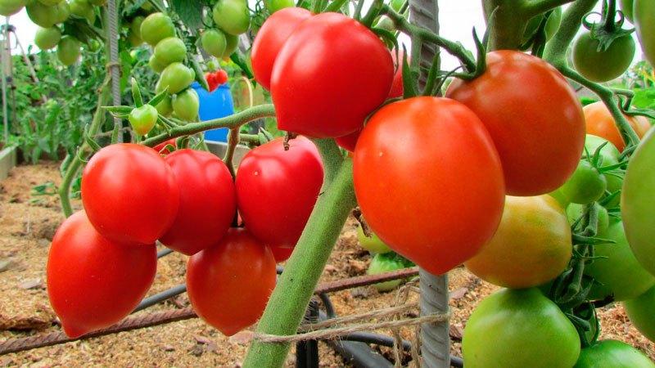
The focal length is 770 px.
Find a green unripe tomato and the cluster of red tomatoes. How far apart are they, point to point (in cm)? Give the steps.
Green unripe tomato: pixel (603, 59), depth ≈ 47.3 cm
Cluster of red tomatoes: pixel (185, 227), depth ≈ 43.8 cm
Difference in the image plane ≈ 27.0 cm
Depth difference = 47.3 - 43.8 = 3.5 cm
Straight-line distance = sqrt(difference in the image plane^2 + depth difference^2) = sqrt(27.0^2 + 3.5^2) = 27.2 cm
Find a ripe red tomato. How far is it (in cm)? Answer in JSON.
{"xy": [430, 181], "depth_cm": 31.4}
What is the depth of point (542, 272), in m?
0.451
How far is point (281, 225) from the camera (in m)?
0.453
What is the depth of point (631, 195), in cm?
32.3
